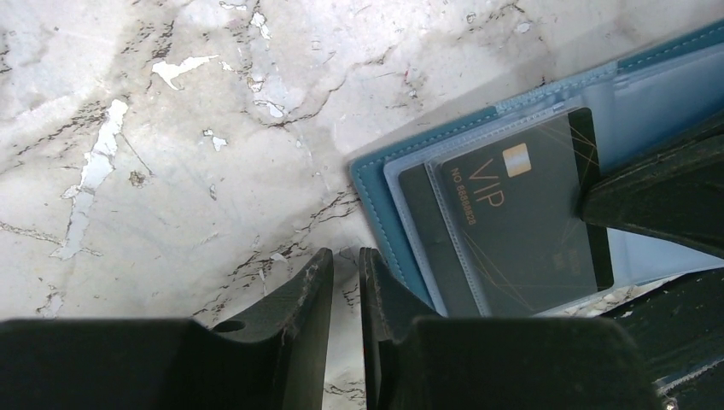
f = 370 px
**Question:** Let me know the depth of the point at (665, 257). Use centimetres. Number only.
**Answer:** 15.6

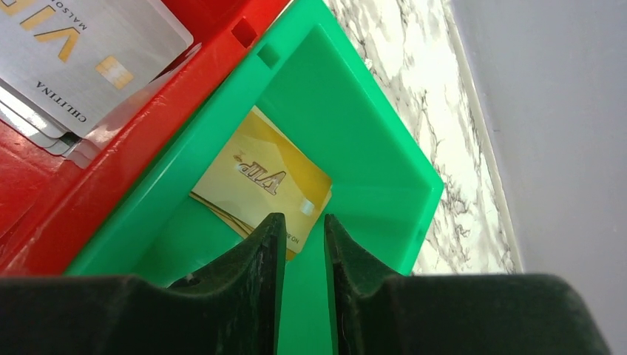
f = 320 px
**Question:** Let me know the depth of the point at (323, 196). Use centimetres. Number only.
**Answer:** 21.2

